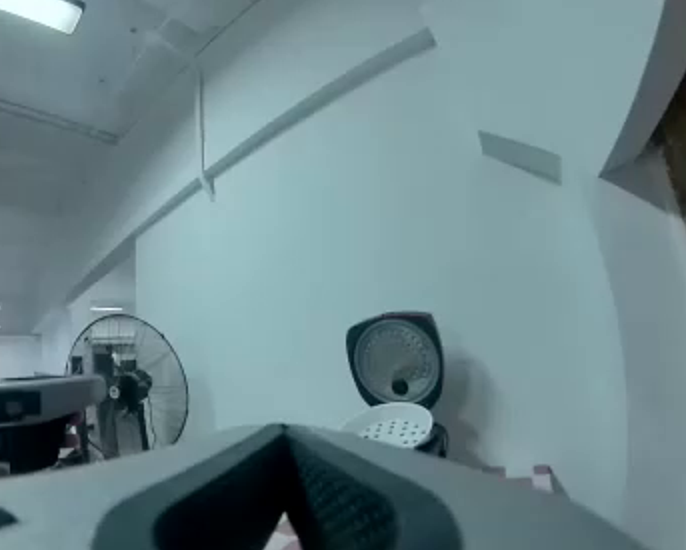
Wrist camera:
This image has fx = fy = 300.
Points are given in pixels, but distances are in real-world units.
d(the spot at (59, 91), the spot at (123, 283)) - 6.2 ft.
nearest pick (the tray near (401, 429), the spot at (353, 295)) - The tray near (401, 429).
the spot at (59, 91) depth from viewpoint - 5.1 ft.
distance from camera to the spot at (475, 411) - 2.6 ft.
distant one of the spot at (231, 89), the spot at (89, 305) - The spot at (89, 305).
